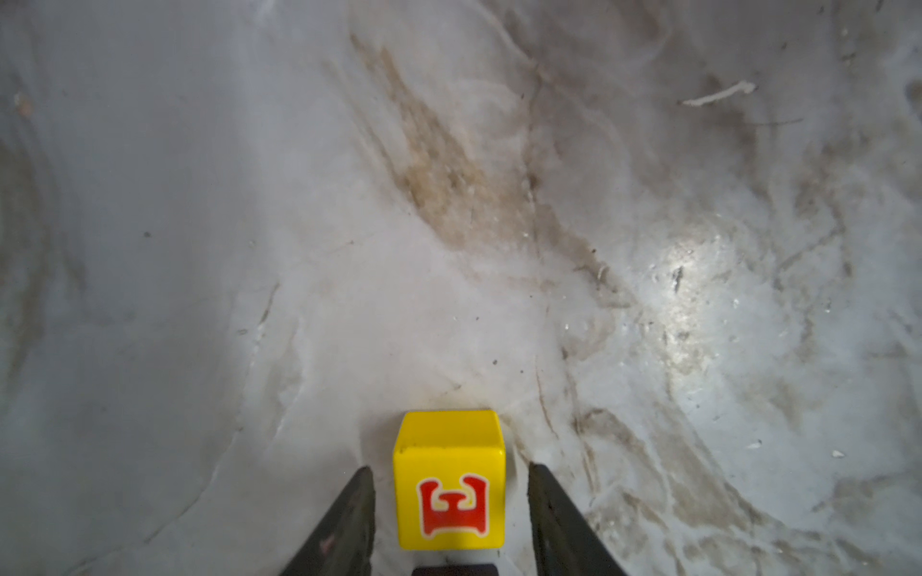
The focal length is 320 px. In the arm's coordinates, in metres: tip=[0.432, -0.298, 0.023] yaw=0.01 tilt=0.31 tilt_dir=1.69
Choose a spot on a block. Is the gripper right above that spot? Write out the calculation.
Block: pixel (449, 450)
Spot straight below the gripper: (455, 482)
Gap right in the image ≈ -0.002 m
Gap up in the image ≈ 0.016 m
Image right, in the arm's axes = (cos(yaw), sin(yaw)) = (cos(0.01), sin(0.01)) = (1.000, 0.010)
Image up, in the arm's axes = (-sin(yaw), cos(yaw)) = (-0.010, 1.000)
Move = gap right × image right + gap up × image up = -0.002 × (1.000, 0.010) + 0.016 × (-0.010, 1.000) = (-0.002, 0.016) m
Goal = tip + move = (0.432, -0.298) + (-0.002, 0.016) = (0.430, -0.282) m
Length of the move = √((-0.002)² + 0.016²) = 0.016 m
Lined up (within 0.02 m)? 0.016 < 0.02, so yes
